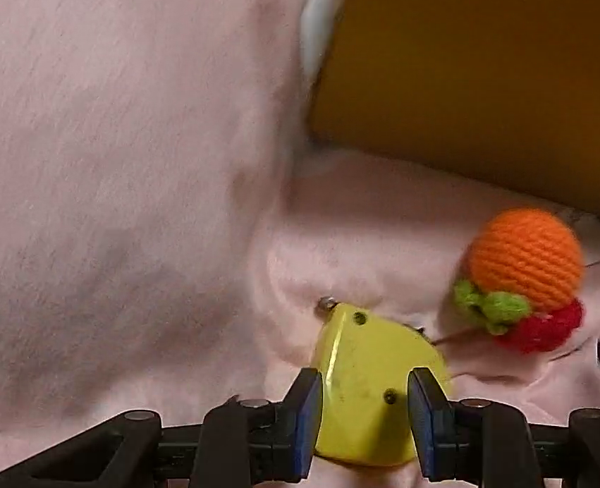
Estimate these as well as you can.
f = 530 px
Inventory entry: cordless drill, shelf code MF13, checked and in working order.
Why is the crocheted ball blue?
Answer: The crocheted ball is orange, not blue.
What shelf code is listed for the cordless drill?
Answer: The cordless drill's shelf code is MF13.
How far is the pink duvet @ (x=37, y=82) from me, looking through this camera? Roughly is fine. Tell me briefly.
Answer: The pink duvet @ (x=37, y=82) sits 96 mm from the camera.
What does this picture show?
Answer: A robot gripper's two dark jaws are positioned around a yellow object on rumpled pale pink fabric, with a small crocheted item and a large brownish-yellow object nearby.
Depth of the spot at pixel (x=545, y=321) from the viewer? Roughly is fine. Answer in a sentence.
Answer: The camera depth at the spot at pixel (x=545, y=321) is 170 mm.
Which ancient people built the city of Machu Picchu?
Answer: The Inca
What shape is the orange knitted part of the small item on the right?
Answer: Round, like a ball
